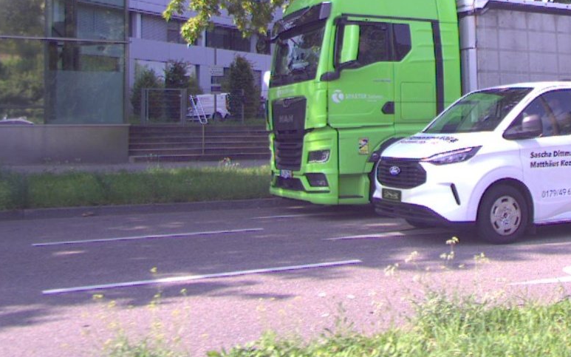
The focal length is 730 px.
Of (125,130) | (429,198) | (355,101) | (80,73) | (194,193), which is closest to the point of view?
(429,198)

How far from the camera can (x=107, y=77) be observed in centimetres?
2317

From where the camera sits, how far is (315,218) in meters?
10.8

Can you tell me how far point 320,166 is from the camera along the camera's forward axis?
10825 millimetres

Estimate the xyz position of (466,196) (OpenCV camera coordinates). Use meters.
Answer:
(2.10, 0.22, 8.30)

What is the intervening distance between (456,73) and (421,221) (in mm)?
3033

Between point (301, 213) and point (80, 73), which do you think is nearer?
point (301, 213)

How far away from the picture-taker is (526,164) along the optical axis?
843 cm

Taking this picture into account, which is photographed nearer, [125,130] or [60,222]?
[60,222]

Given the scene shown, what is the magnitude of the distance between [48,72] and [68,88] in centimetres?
72

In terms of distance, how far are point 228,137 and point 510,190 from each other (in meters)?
17.3

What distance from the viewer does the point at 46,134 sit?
890 inches

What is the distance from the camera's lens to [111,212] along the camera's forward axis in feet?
39.7

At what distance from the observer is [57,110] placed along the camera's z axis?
2270 cm

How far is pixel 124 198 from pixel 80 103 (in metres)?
10.9

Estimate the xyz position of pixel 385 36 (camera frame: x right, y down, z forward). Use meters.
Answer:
(1.57, -2.11, 11.09)

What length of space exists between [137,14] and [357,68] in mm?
48954

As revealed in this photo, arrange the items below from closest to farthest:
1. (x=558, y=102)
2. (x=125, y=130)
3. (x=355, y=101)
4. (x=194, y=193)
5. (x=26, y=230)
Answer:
(x=558, y=102)
(x=26, y=230)
(x=355, y=101)
(x=194, y=193)
(x=125, y=130)

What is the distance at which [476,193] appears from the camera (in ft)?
27.0

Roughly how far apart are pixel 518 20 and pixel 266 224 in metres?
5.55

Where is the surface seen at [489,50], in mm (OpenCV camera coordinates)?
(3398, -2031, 11682)

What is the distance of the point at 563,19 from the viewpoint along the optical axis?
487 inches

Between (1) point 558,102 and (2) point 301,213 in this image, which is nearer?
(1) point 558,102
